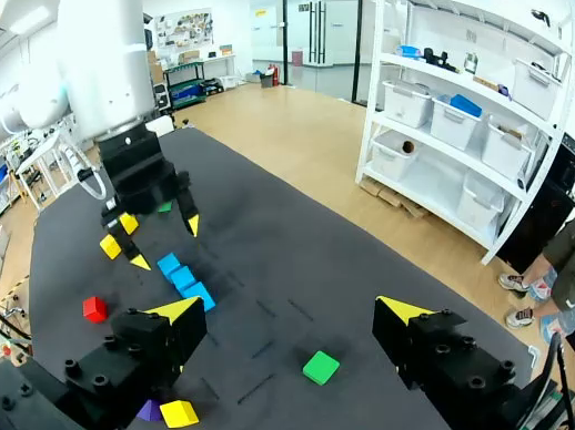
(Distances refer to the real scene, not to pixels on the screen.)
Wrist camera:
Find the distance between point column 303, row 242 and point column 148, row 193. That's roughly 0.26 m.
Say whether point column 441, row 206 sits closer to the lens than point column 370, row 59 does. yep
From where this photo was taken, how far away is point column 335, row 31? I'd estimate 2.50 m.
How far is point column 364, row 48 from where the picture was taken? 2.40 m from the camera.
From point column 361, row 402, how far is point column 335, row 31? It's about 3.68 m.
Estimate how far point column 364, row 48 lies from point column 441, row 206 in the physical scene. Roughly 2.47 m in a straight line.
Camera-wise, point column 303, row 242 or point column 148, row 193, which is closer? point column 148, row 193
